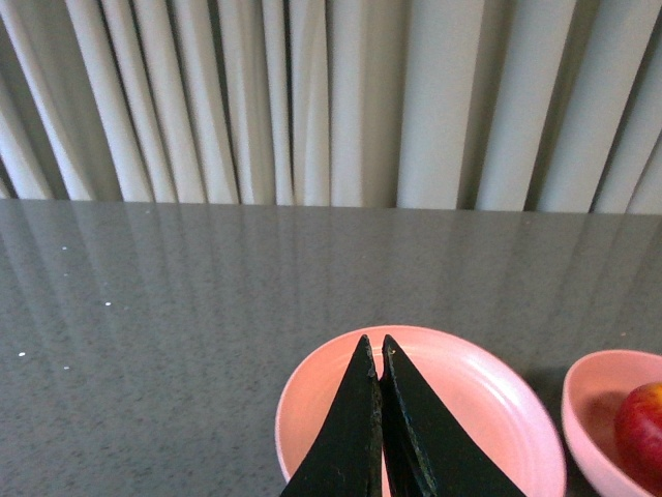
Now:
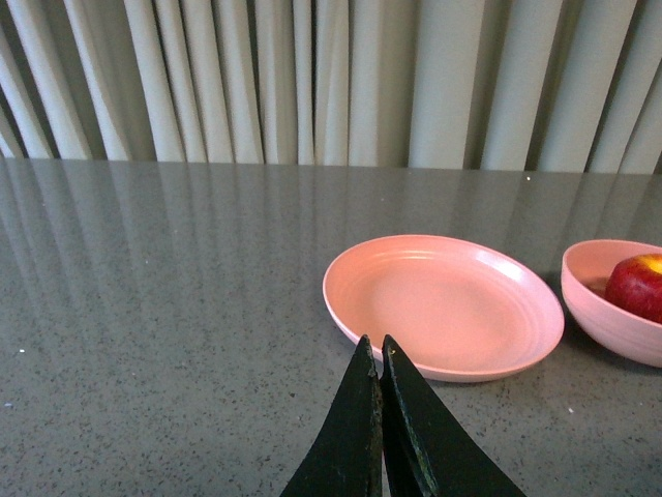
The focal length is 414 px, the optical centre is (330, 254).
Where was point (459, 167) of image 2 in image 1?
[452, 207]
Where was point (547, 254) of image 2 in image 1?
[546, 339]
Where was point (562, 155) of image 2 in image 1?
[565, 192]
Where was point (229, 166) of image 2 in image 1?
[201, 207]
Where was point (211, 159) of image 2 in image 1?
[181, 199]
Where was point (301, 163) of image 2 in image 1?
[279, 202]
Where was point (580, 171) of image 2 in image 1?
[585, 211]
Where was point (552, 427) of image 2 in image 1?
out of view
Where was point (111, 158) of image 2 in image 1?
[73, 198]
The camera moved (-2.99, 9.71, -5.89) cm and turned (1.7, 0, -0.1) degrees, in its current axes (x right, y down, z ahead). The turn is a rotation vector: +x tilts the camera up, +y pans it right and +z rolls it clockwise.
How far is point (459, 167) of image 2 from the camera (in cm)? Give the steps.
In image 1: (452, 207)
Lens distortion: small
Corrected for the turn = (452, 207) rotated by (-1.7, 0, 0.1) degrees = (452, 220)
Shift in y = 220 - 167 = 53 px
Pixels from centre = 220 - 254 = -34 px
Depth = (focal length * move down - pixels from centre * move ahead) / shift = (414 * 9.71 - (-34) * (-5.89)) / 53 = (4019.94 - 200.26) / 53 = 3819.68 / 53 = 72.1 cm
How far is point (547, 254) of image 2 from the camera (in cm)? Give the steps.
In image 1: (546, 339)
Lens distortion: small
Corrected for the turn = (546, 339) rotated by (-1.7, 0, 0.1) degrees = (547, 352)
Shift in y = 352 - 254 = 98 px
Pixels from centre = 352 - 254 = 98 px
Depth = (focal length * move down - pixels from centre * move ahead) / shift = (414 * 9.71 - 98 * (-5.89)) / 98 = (4019.94 - (-577.22)) / 98 = 4597.16 / 98 = 46.9 cm
